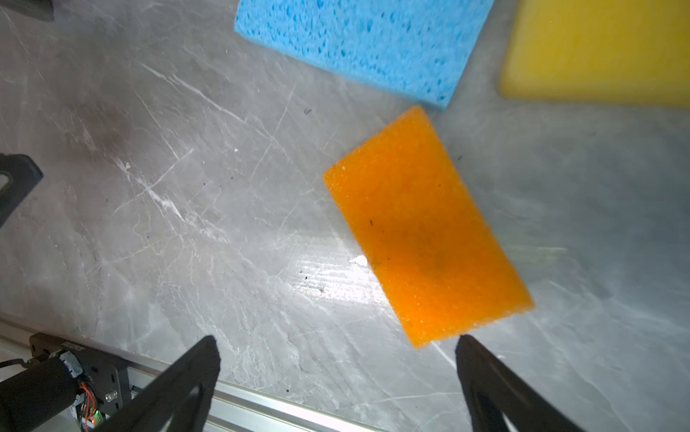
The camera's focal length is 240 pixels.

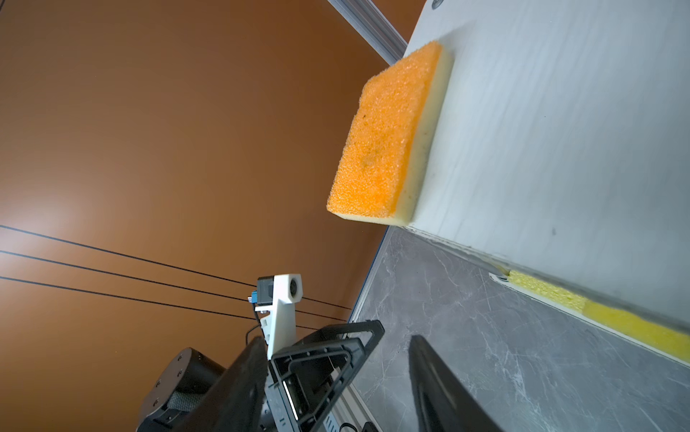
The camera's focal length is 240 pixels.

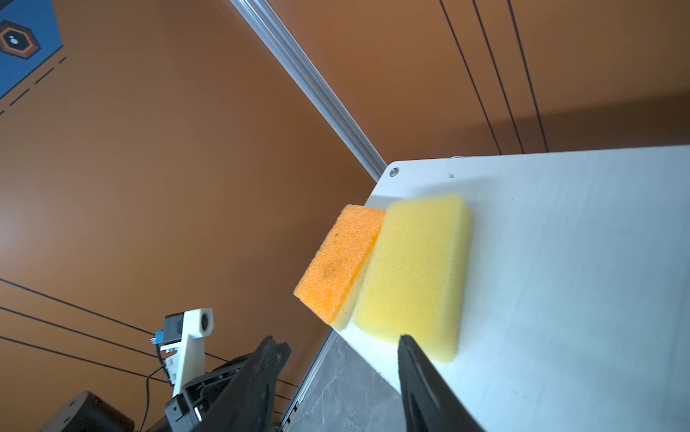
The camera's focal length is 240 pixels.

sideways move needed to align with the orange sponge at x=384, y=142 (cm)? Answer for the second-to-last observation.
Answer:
3.4 cm to the right.
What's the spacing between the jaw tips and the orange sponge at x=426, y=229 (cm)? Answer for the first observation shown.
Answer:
7.9 cm.
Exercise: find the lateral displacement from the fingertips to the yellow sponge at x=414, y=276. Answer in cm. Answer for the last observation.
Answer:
5.8 cm to the right.
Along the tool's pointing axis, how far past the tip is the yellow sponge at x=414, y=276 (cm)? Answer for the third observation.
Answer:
7.5 cm.
